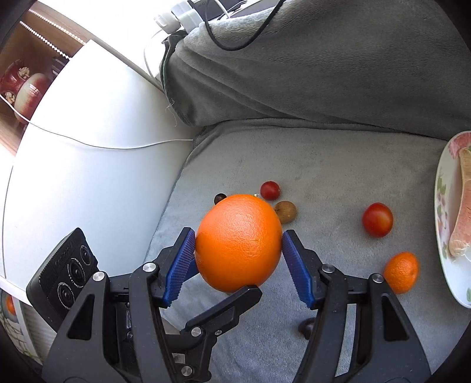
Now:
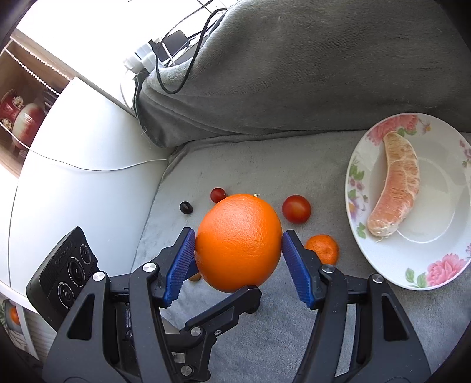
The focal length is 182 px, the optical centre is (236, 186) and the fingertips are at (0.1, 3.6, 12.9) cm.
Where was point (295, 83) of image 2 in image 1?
[398, 71]
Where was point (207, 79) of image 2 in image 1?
[284, 40]
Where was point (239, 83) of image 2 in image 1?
[330, 53]
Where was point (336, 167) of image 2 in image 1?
[413, 175]
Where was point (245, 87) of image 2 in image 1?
[337, 60]
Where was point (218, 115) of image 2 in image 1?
[277, 91]
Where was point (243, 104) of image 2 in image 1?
[319, 82]
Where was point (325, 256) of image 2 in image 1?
[411, 277]
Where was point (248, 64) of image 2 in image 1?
[348, 33]
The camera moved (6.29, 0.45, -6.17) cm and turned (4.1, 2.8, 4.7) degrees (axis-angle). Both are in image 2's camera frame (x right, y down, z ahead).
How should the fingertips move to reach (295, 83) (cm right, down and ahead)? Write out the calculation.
Match in image 1: (398, 71)
Lens distortion: too large to triangulate
Depth by eye ≈ 16.1 cm
Right of the camera ≈ 6.1 cm
Down from the camera ≈ -10.7 cm
From the fingertips = (right, down, depth) − fingertips = (6.1, -10.7, 16.1) − (0.1, 3.6, 12.9) = (6.0, -14.3, 3.2) cm
Would closing now pinch that exact spot? no
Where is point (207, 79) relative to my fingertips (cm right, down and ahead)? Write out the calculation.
Match in image 1: (284, 40)
Lens distortion: too large to triangulate
Depth by eye ≈ 18.9 cm
Right of the camera ≈ -3.5 cm
Down from the camera ≈ -12.8 cm
From the fingertips = (right, down, depth) − fingertips = (-3.5, -12.8, 18.9) − (0.1, 3.6, 12.9) = (-3.6, -16.4, 6.0) cm
Would closing now pinch that exact spot? no
